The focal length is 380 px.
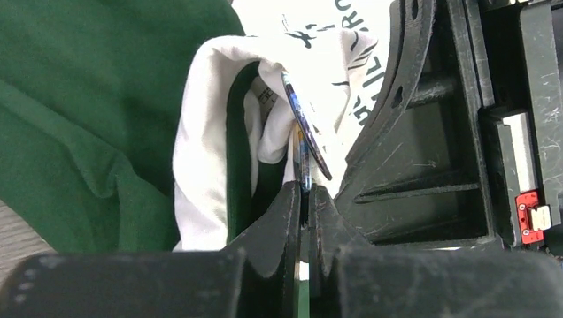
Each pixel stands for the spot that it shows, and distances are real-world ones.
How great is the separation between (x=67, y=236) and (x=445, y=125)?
7.38 inches

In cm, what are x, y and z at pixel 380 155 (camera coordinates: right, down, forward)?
(4.0, -0.1, 15.3)

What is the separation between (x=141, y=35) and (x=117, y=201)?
0.098m

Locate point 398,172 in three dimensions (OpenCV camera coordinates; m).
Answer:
(0.048, 0.006, 0.155)

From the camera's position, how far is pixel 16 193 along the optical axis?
190mm

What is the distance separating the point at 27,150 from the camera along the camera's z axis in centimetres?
19.1

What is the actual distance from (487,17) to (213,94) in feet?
0.365

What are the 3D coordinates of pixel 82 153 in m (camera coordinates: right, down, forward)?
(-0.099, -0.003, 0.198)

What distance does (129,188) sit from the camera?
19.8 centimetres

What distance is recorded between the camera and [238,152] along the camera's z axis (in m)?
0.185

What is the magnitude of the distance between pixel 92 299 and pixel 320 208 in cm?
8.6

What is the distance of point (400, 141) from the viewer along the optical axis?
15.1 cm

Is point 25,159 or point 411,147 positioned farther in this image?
point 25,159

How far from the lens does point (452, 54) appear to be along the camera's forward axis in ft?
0.428

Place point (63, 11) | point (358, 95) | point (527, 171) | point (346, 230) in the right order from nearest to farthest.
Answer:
point (346, 230)
point (527, 171)
point (63, 11)
point (358, 95)

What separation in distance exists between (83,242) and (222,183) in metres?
0.081

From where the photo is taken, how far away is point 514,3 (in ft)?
0.361

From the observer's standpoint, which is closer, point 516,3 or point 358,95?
point 516,3

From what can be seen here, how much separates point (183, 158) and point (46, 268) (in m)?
0.146

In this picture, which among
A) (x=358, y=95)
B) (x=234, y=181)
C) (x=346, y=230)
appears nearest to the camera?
(x=346, y=230)

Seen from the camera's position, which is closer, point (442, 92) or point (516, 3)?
point (516, 3)

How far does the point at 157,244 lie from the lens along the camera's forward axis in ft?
0.677

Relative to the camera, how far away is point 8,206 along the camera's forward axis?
19.5cm
